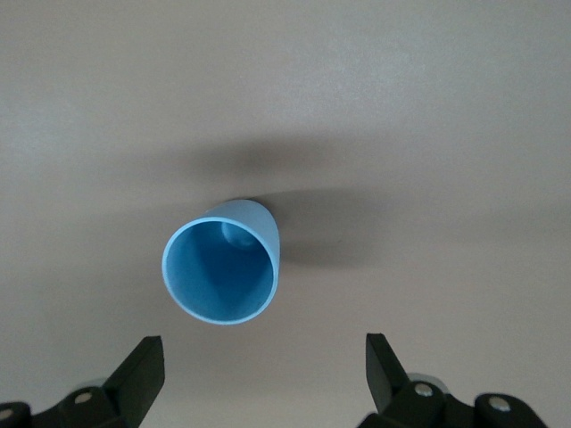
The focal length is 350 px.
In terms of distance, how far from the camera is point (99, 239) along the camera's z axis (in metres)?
0.35

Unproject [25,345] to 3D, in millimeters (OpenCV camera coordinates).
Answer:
(-297, 147, 387)

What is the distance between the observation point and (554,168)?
306 millimetres

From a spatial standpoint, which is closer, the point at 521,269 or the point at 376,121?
the point at 376,121

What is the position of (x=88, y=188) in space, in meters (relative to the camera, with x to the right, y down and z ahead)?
(-0.195, -0.026, 0.337)

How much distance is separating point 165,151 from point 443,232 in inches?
10.81

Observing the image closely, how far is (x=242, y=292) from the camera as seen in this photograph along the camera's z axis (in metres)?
0.28

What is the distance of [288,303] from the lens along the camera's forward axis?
14.01 inches

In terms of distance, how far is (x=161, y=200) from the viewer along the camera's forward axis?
336 mm

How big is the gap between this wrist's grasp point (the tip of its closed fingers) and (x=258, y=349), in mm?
225

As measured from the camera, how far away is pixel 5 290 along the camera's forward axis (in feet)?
1.22

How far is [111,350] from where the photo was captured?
38.3 centimetres

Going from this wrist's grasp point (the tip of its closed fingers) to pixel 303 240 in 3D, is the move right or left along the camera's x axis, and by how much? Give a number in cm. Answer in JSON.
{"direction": "right", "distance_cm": 2.6}

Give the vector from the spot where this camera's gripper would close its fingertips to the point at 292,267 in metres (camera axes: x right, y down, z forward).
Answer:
(0.015, -0.008, 0.182)

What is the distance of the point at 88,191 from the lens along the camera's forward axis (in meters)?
0.34

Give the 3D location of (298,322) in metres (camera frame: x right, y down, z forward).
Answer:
(0.011, 0.112, 0.360)

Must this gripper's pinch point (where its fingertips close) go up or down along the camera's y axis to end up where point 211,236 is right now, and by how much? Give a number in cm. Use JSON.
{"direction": "up", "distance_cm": 4.0}

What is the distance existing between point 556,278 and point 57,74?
50.7cm

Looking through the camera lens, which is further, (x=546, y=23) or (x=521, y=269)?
(x=521, y=269)

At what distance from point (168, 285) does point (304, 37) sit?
0.23 m

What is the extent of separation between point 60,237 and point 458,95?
405 mm

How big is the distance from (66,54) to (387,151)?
301 mm

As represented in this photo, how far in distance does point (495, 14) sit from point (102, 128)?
1.167 ft

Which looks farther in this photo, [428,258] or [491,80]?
[428,258]

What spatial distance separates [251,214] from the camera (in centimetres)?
26.5

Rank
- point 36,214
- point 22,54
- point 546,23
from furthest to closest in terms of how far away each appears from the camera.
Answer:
point 36,214, point 22,54, point 546,23

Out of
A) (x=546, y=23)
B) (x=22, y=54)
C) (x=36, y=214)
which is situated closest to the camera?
(x=546, y=23)
